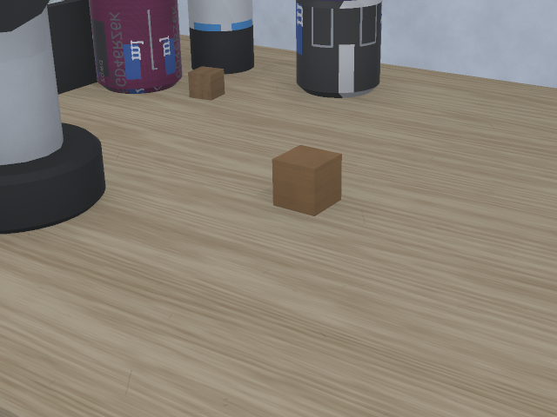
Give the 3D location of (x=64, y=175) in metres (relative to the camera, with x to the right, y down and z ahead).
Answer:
(-0.122, -0.019, 0.494)

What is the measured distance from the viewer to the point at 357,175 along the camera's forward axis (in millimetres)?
565

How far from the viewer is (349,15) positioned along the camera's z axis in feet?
2.278

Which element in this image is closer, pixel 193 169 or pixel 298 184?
pixel 298 184

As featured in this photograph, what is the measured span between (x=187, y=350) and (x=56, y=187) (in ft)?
0.524

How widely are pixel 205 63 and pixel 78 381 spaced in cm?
49.0

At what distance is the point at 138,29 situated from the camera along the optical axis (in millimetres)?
722

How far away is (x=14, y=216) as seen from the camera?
48.6cm

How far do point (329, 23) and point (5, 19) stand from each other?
30.9 cm

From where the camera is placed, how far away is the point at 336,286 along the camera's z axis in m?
0.430

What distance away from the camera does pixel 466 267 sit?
0.447 metres

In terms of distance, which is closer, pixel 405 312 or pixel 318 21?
pixel 405 312

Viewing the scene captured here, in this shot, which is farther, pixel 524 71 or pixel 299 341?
pixel 524 71

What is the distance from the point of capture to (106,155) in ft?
2.002

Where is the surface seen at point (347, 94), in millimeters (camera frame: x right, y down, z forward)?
(58, -95, 723)

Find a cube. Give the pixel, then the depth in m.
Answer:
(206, 82), 0.723 m

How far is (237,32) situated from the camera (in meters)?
0.793
